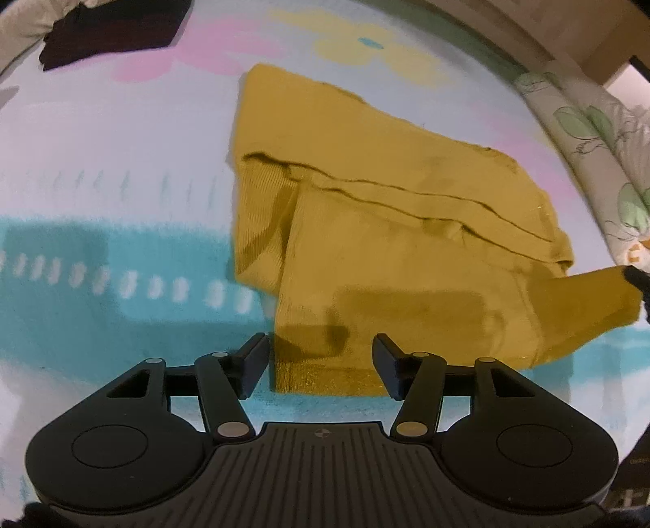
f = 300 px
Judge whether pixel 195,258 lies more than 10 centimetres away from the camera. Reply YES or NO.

YES

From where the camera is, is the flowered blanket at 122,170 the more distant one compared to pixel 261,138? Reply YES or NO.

NO

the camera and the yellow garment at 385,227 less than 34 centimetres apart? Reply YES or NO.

YES

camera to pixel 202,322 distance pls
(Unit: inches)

6.2 inches.

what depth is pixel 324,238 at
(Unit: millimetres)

Maybe 184 millimetres.

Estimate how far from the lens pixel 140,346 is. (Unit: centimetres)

It's 13.9 centimetres away.

